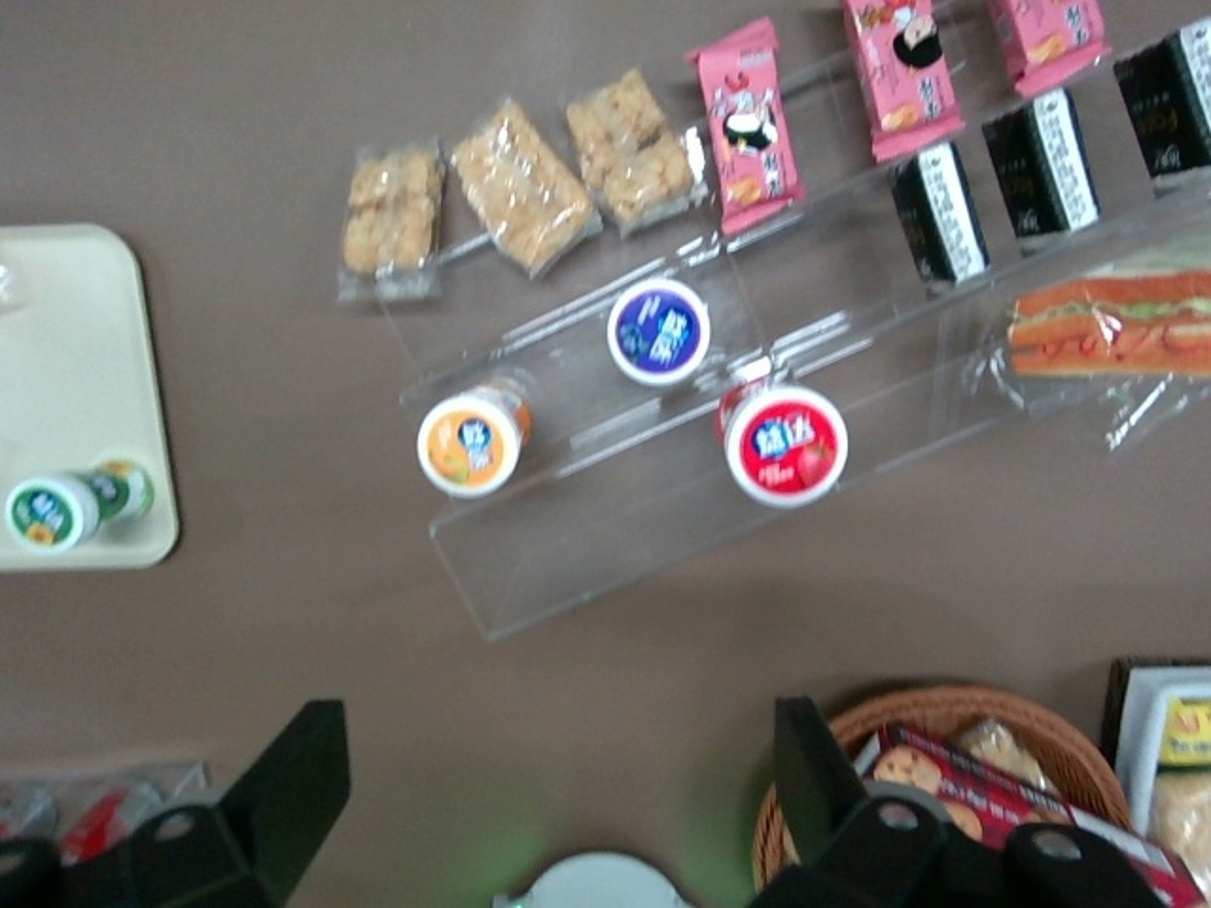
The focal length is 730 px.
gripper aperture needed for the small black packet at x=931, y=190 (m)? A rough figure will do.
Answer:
0.04 m
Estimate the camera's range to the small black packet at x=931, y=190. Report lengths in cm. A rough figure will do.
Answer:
39 cm
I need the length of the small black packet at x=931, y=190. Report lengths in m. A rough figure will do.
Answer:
0.07 m
